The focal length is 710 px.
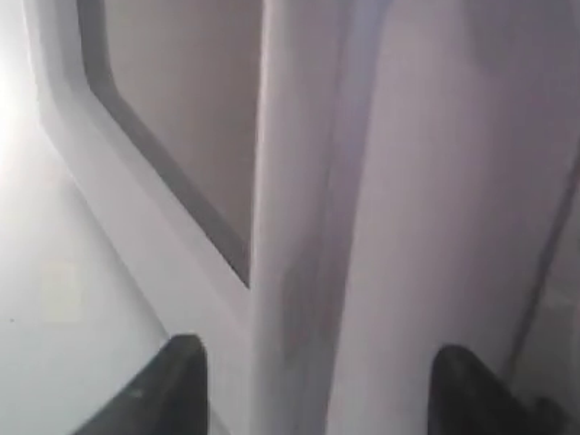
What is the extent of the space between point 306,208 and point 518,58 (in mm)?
38

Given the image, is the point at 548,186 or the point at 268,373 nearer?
the point at 548,186

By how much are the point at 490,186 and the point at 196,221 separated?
17.4 centimetres

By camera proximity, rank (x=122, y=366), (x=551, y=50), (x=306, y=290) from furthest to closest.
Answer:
(x=122, y=366), (x=306, y=290), (x=551, y=50)

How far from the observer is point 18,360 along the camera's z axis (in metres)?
0.303

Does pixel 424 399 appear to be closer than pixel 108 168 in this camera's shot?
Yes

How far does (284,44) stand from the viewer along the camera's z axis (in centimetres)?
9.6

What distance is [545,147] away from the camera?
8.9 centimetres

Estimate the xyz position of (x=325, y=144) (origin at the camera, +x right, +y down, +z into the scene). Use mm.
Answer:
(5, -10, 102)

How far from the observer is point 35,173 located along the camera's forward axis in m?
0.417

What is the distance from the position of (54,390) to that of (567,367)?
0.242 meters

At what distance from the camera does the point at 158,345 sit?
0.315 m

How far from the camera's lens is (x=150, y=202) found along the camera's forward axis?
0.275 m

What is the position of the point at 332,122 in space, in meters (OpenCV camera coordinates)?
(0.006, -0.013, 0.100)

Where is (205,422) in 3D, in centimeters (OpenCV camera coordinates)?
(-1.4, 3.3, 11.8)

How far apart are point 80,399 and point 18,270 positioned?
0.089 metres

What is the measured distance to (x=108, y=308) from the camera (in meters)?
0.333

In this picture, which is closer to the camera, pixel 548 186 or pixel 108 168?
pixel 548 186

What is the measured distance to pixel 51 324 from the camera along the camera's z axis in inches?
12.67

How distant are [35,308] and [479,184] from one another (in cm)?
27.3

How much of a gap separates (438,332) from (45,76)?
0.955 feet

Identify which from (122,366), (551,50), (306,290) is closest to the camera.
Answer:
(551,50)

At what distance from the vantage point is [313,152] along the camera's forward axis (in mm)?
103
